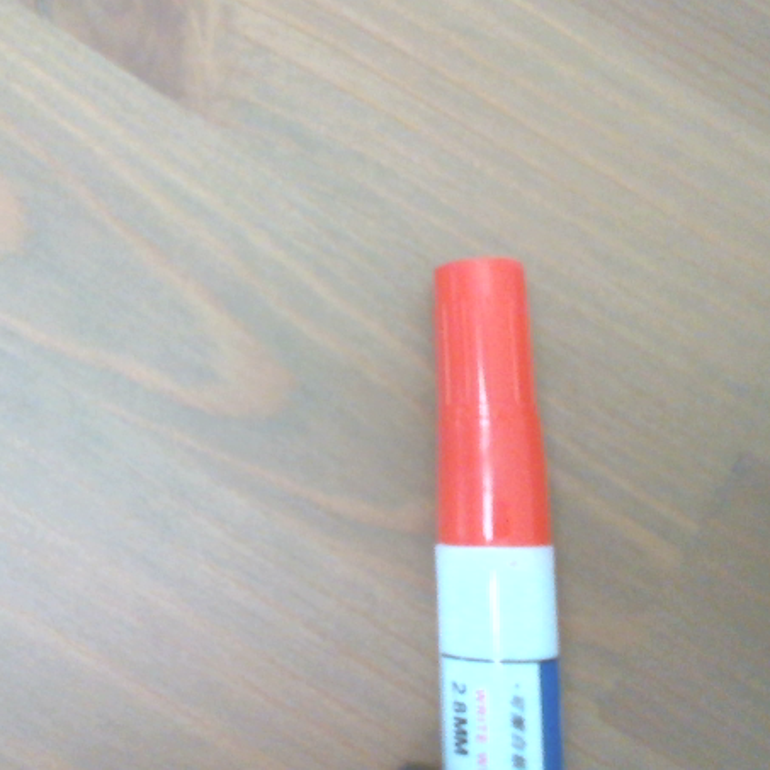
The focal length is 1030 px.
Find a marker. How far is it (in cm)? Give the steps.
Pixel: (495, 544)
Endpoints: (439, 517), (547, 512)
Apparent span = sqrt((547 - 439)^2 + (517 - 512)^2) = 108 px
Physical span ≈ 1.4 cm
Distance = focal length * physical span / apparent span = 1030 * 1.4 / 108 = 13.4 cm
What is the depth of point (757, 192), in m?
0.161
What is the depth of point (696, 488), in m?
0.155
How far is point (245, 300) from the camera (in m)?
0.154
